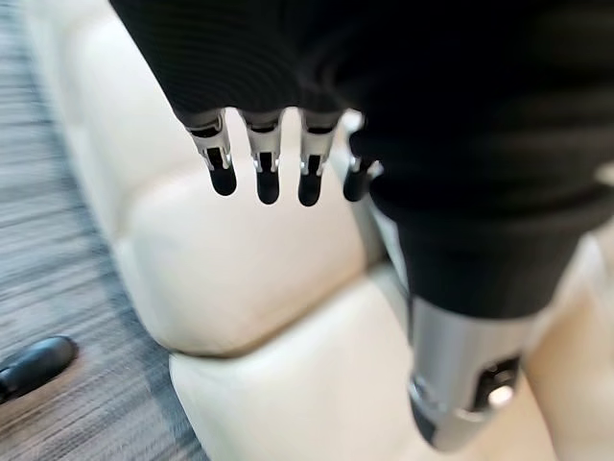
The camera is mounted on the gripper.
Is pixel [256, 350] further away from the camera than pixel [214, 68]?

yes

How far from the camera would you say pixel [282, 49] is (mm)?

about 59 mm

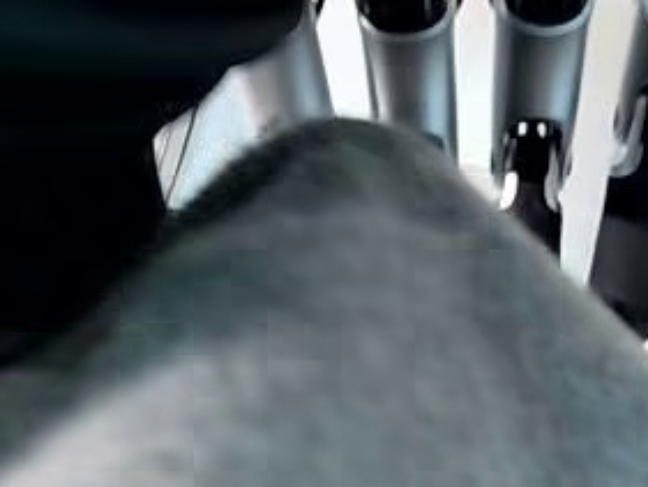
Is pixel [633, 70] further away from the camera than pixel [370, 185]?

yes

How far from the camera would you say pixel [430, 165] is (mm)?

about 66 mm

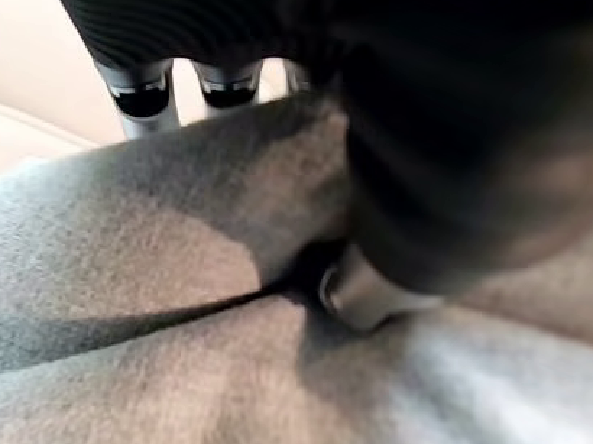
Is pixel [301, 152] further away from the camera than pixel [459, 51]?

yes

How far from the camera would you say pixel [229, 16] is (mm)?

about 77 mm

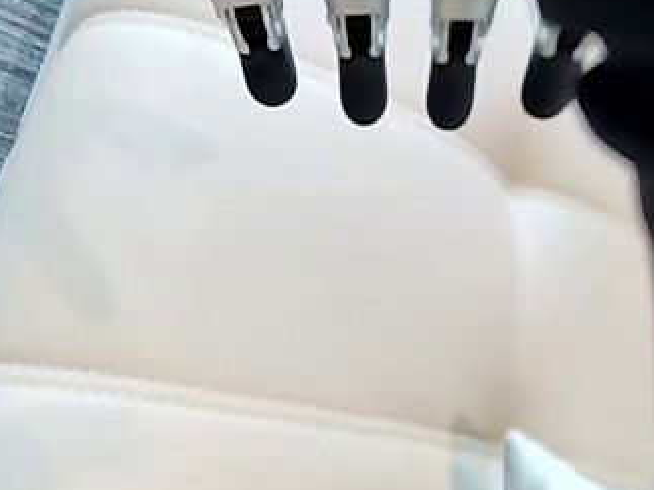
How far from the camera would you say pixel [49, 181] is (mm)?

about 307 mm

